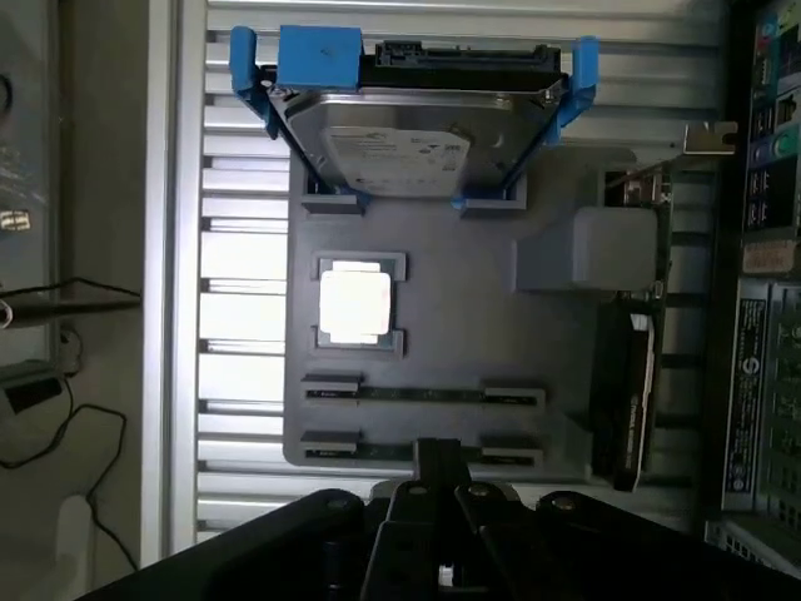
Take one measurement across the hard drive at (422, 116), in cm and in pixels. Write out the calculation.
Real size ~ 11.2 cm
Edge pixels: (253, 109), (566, 123)
Size in the image = sqrt((566 - 253)**2 + (123 - 109)**2) = 313 px
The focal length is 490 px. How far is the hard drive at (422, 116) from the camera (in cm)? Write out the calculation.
Distance from the camera = focal length * real size / size in the image = 490 * 11.2 / 313 = 17.5 cm
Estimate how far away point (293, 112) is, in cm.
17.6
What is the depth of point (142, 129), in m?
1.121
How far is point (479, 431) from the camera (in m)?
0.310
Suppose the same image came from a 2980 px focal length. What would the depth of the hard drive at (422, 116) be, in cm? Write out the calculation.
Distance from the camera = focal length * real size / size in the image = 2980 * 11.2 / 313 = 106.6 cm
